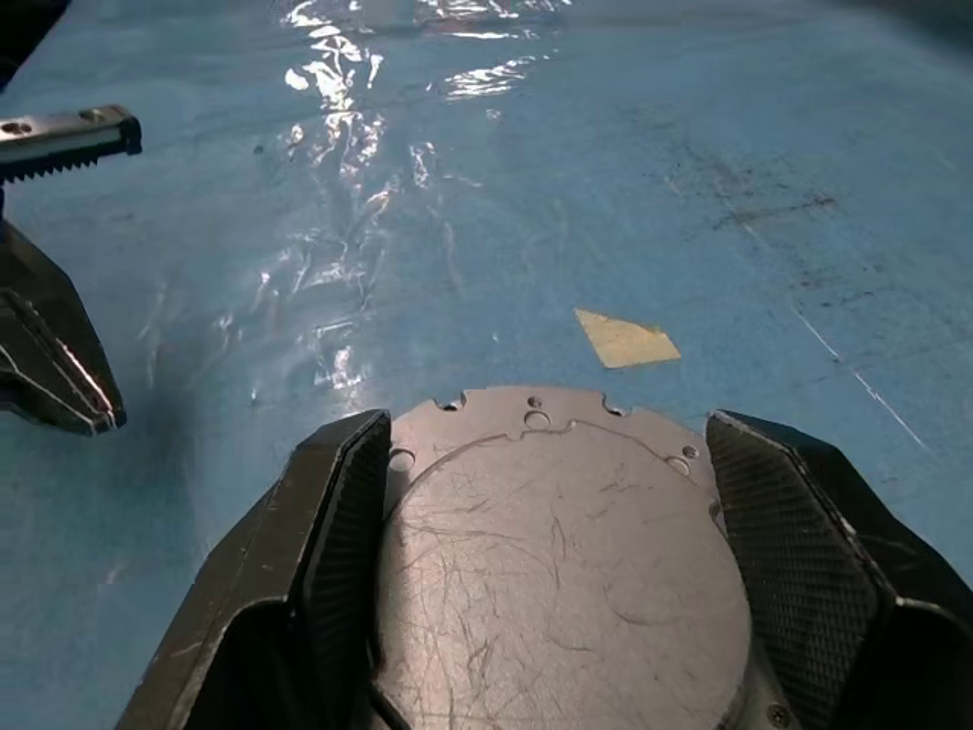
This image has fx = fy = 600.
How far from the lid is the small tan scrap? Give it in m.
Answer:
approximately 0.124 meters
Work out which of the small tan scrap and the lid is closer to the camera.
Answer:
the lid
